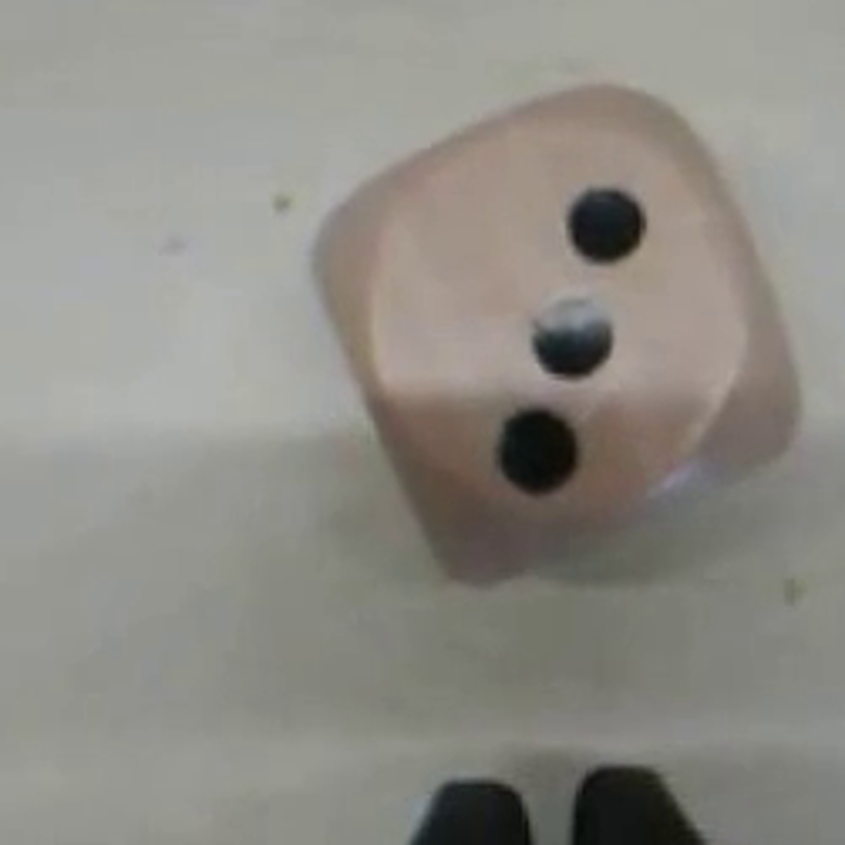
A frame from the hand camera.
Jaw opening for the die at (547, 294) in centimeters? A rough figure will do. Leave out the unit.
3
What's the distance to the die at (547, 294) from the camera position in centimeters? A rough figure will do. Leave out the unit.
11
